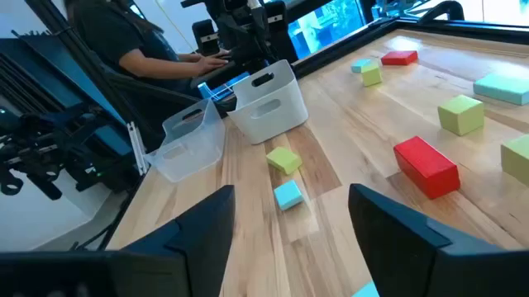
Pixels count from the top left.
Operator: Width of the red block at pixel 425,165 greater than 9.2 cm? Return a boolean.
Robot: False
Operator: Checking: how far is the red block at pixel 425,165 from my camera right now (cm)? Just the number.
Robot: 25.4
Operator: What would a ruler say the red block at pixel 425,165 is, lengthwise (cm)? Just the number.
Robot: 6.5
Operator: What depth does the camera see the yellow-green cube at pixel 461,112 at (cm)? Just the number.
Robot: 28.8
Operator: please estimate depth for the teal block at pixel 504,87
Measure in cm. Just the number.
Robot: 31.0
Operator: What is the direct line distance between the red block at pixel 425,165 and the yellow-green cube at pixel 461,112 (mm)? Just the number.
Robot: 88
